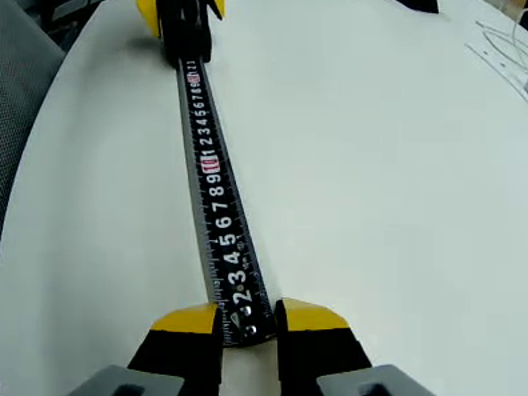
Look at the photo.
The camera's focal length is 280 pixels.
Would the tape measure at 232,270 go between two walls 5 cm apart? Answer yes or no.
yes
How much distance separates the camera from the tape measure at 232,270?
12.8 cm
